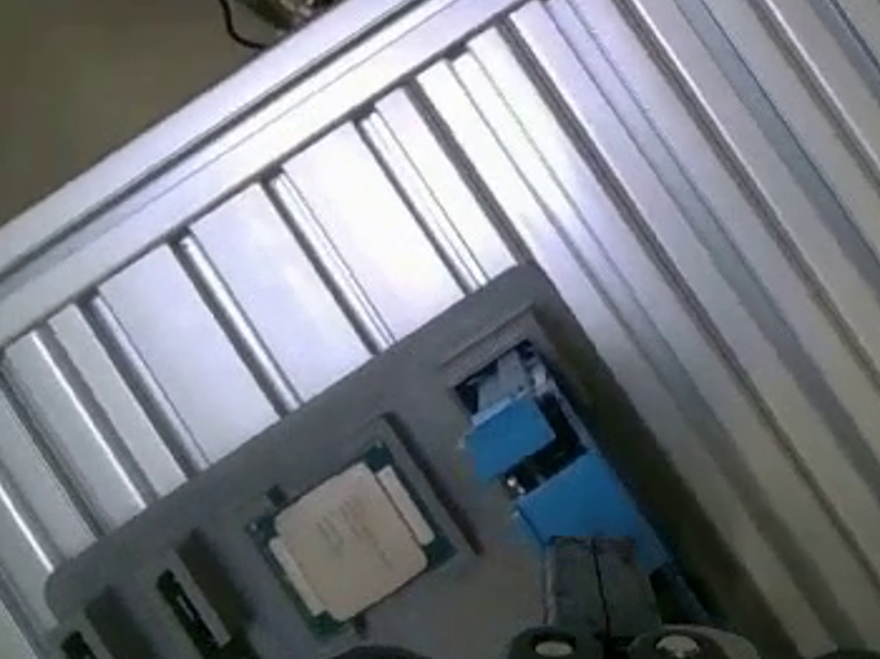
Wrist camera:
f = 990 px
> If a pointer moved straight across the picture from left to right, would it pass the chip at pixel 350,539 before the disk?
A) yes B) no
A)
> If the chip at pixel 350,539 should be pushed toward the disk, do the fingers go on its right or left side in the camera image?
A) left B) right
A)
> With y measured upward from the image's bottom edge, is the y of the disk greater than the y of the chip at pixel 350,539?
A) yes B) no
A)
> If objects in the photo were listed from top to bottom, which of the chip at pixel 350,539 or the disk would come earlier?
A) the chip B) the disk
B)
